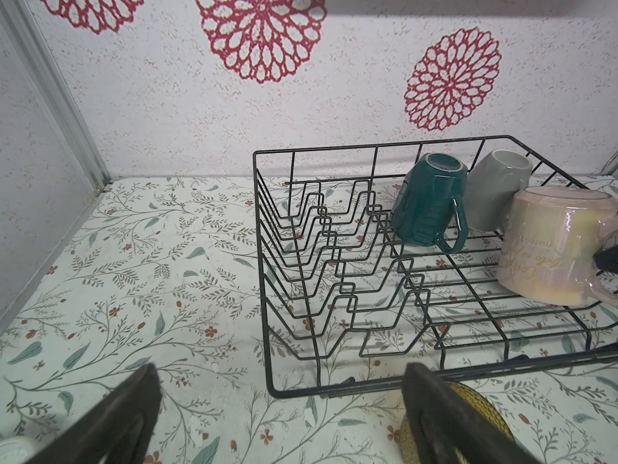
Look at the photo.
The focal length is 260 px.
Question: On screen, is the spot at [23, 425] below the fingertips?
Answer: Yes.

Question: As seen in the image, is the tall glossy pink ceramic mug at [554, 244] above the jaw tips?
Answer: Yes.

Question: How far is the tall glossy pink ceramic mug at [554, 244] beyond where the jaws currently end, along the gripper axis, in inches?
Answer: In the gripper's forward direction, the gap from the tips to the tall glossy pink ceramic mug at [554, 244] measures 7.7 inches.

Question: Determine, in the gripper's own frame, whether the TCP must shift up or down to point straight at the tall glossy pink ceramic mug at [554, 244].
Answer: In the gripper's frame, pointing straight at the tall glossy pink ceramic mug at [554, 244] requires the gripper to move down.

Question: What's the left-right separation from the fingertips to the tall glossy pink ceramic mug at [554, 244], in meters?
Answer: The TCP must translate sideways to align with the tall glossy pink ceramic mug at [554, 244], by 0.305 meters to the right.

